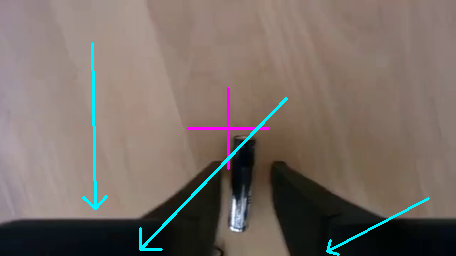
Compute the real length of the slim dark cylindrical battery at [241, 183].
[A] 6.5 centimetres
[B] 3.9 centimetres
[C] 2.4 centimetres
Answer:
B
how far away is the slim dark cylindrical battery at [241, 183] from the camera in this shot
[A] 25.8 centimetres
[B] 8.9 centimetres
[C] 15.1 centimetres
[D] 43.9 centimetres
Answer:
B
